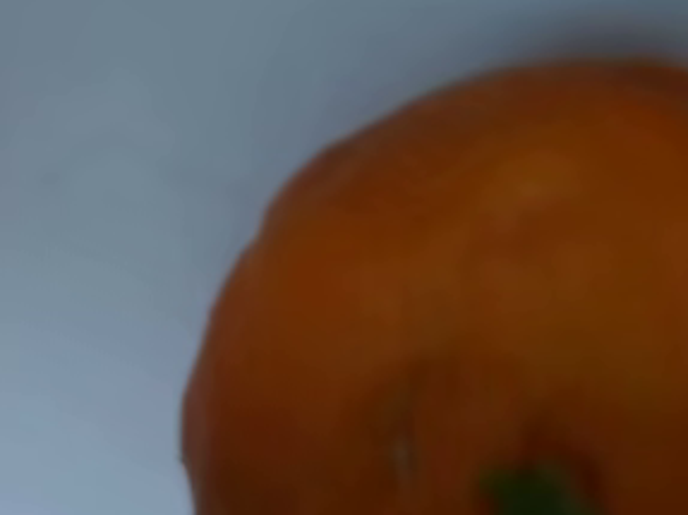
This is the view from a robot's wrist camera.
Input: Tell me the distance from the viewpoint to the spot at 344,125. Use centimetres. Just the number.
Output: 17.5
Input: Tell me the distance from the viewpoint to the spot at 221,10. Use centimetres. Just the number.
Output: 17.6
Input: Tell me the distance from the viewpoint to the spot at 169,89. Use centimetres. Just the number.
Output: 17.8
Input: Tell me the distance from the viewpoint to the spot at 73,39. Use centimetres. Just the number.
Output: 17.9
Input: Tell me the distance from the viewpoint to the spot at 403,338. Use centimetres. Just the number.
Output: 12.8
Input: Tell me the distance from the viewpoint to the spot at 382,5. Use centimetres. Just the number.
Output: 17.2
